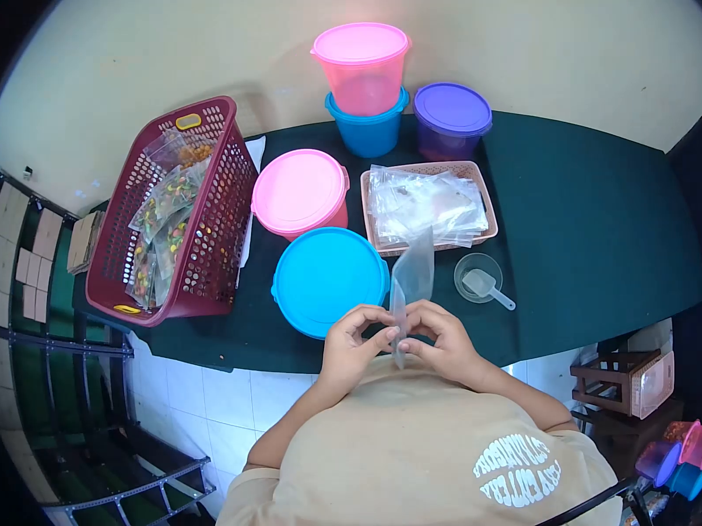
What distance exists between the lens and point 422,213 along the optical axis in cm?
64.4

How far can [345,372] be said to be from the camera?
0.305 meters

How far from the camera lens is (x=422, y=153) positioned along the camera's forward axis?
0.717 m

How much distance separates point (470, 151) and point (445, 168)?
3.84 inches

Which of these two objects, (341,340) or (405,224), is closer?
(341,340)

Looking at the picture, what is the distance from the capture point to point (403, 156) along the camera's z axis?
86.2cm

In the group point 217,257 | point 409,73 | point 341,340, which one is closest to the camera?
point 341,340

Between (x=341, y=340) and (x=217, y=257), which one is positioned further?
(x=217, y=257)

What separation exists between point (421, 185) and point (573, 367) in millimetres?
1459

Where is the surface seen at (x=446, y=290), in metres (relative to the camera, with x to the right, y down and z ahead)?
(0.271, 0.077, 0.730)

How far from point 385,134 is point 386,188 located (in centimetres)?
18.0

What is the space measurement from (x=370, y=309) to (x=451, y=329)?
0.102 m

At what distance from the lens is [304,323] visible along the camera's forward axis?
478mm

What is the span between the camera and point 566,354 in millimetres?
1127

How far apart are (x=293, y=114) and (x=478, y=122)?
0.626m

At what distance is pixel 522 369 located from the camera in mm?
1199

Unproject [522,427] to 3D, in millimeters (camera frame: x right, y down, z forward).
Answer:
(163, 162, 186)

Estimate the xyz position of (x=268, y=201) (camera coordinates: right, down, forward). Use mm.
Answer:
(-180, -132, 556)

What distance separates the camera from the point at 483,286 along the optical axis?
621mm

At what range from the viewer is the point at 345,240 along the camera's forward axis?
0.504 meters

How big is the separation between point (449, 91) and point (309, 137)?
0.572 meters

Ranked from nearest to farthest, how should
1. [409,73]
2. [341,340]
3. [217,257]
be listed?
1. [341,340]
2. [217,257]
3. [409,73]
